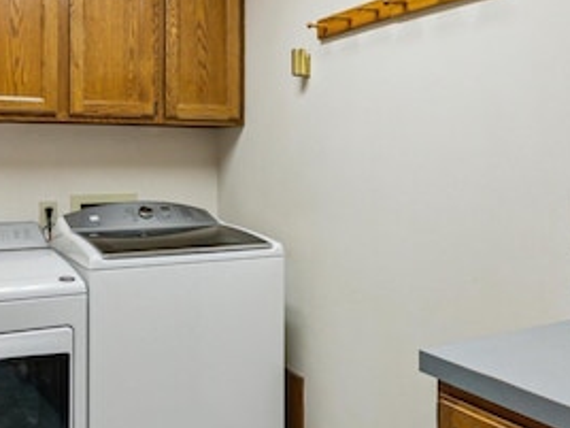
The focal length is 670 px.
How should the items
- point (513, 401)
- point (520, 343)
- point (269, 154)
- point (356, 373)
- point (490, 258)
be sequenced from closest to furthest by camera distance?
point (513, 401)
point (520, 343)
point (490, 258)
point (356, 373)
point (269, 154)

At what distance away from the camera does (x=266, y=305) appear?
8.02 ft

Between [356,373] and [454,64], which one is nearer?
[454,64]

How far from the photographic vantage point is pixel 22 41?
100 inches

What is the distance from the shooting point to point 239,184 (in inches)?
121

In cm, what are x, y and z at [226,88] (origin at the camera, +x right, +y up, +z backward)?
(-25, 56, -293)

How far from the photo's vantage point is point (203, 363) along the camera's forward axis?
7.67 ft

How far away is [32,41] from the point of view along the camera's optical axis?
2567 mm

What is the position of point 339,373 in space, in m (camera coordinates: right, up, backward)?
(0.19, -0.56, -2.41)

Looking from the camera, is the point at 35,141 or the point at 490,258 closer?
the point at 490,258

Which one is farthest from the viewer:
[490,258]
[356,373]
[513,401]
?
[356,373]

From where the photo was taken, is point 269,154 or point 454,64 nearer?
point 454,64

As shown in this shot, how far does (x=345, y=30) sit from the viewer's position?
7.39 feet

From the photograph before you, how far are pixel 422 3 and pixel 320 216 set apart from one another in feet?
2.94

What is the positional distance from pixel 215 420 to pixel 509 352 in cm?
136

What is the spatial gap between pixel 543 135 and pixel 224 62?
1.68 m

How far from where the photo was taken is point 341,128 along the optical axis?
2.32m

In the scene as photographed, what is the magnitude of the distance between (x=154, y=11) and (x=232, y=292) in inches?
48.1

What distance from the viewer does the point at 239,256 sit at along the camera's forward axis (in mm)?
2389

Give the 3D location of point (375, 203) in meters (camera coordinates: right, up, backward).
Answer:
(0.30, 0.04, -2.17)

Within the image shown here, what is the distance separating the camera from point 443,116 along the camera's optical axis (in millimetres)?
1867

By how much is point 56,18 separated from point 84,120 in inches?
15.9

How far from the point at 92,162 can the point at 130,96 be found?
0.42m
